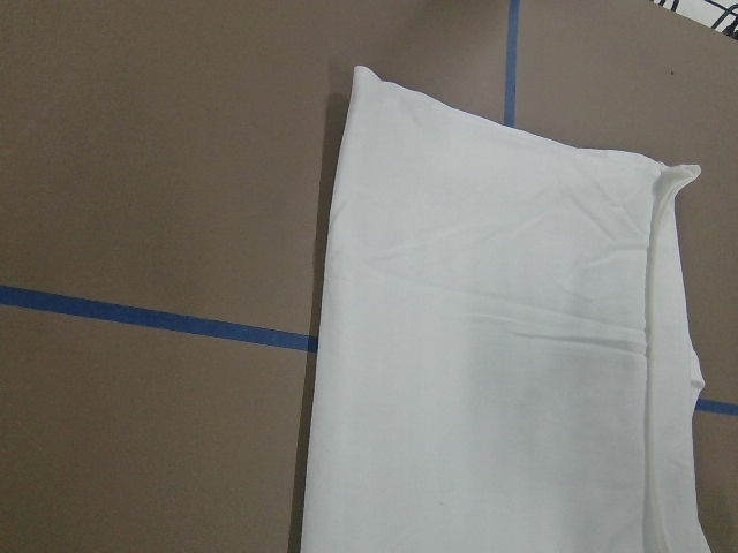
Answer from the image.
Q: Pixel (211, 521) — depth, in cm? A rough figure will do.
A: The distance from the camera to pixel (211, 521) is 29 cm.
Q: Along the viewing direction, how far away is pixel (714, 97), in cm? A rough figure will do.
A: The depth of pixel (714, 97) is 54 cm.
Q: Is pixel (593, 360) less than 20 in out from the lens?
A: Yep
